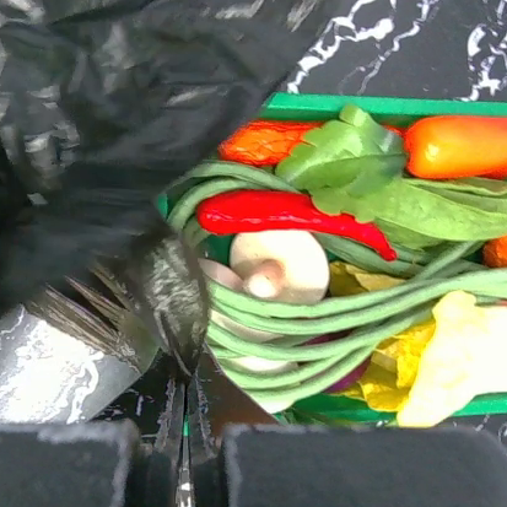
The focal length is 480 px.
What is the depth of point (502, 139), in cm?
34.8
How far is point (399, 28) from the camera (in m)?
0.409
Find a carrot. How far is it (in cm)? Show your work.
Pixel: (448, 147)
Endpoints: (492, 117), (492, 176)
Apparent size = 176 - 117 = 59 px
True size ≈ 4.3 cm
Depth = focal length · true size / apparent size = 480 · 4.3 / 59 = 35.0 cm
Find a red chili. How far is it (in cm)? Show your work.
Pixel: (243, 210)
Endpoints: (199, 205), (384, 233)
Apparent size = √((384 - 199)² + (233 - 205)²) = 187 px
True size ≈ 14.1 cm
Depth = focal length · true size / apparent size = 480 · 14.1 / 187 = 36.2 cm
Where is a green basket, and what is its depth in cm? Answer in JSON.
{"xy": [390, 111], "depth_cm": 35.0}
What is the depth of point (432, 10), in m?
0.412
